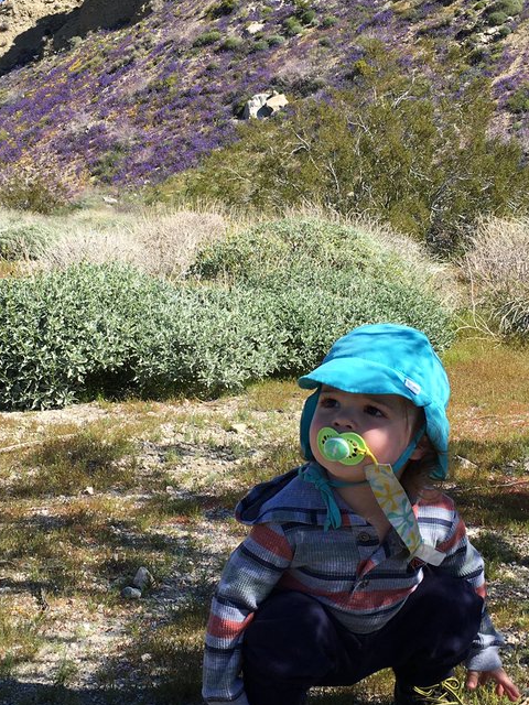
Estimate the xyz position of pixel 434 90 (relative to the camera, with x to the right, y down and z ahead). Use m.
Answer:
(4.96, -7.66, 24.58)

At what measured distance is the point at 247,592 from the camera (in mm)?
2260

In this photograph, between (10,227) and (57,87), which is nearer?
(10,227)

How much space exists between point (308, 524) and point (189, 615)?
1690mm

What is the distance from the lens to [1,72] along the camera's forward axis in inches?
1755

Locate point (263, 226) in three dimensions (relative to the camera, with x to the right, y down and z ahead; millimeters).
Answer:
(-14, -1763, 11663)

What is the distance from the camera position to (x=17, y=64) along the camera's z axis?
1728 inches

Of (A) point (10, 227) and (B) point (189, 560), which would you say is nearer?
(B) point (189, 560)

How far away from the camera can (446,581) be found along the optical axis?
7.92 feet

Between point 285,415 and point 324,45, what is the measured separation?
2644 cm

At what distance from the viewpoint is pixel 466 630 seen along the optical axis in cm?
244

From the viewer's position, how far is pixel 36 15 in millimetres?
45190

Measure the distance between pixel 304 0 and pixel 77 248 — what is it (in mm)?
25764

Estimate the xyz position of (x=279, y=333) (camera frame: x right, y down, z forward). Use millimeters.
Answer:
(150, -203, 8737)

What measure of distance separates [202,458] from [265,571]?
3964 millimetres

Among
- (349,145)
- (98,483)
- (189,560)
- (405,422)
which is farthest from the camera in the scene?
(349,145)

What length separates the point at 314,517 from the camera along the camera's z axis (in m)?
2.27

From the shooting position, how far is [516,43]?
88.3 ft

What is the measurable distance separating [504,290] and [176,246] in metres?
4.65

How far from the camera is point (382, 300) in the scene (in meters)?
9.94

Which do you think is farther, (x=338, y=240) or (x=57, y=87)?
(x=57, y=87)

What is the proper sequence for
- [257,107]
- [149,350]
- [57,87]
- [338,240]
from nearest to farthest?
1. [149,350]
2. [338,240]
3. [257,107]
4. [57,87]

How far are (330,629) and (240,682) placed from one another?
0.95ft
